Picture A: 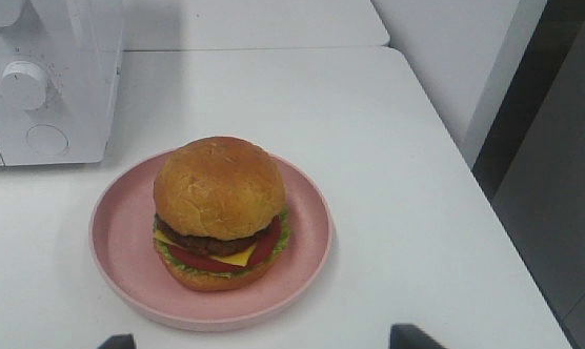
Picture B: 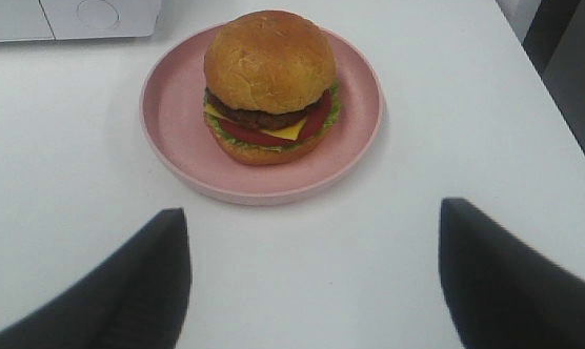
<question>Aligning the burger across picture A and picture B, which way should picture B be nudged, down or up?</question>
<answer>Down.</answer>
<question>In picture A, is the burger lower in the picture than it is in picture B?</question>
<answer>Yes.</answer>
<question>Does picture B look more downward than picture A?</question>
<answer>Yes.</answer>
